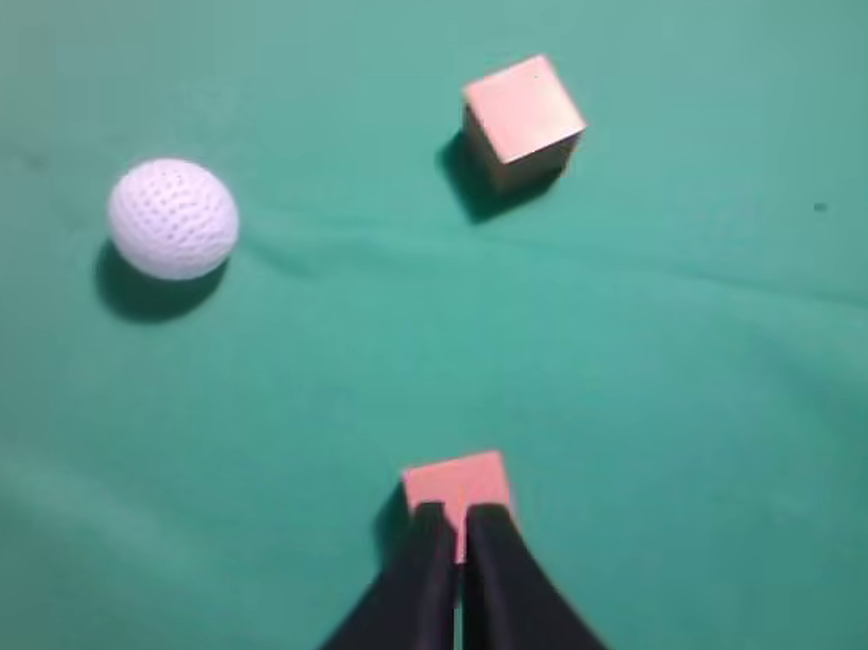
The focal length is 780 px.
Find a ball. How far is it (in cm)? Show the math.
Position in the image: (173, 217)
Edges: (172, 159), (172, 281)
Span in pixels = 281 - 159 = 122 px
Physical span ≈ 4.1 cm
Distance from the camera = focal length * physical span / span in pixels = 780 * 4.1 / 122 = 26.2 cm
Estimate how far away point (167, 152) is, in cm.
29.4
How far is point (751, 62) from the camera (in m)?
0.317
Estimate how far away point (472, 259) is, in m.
0.291
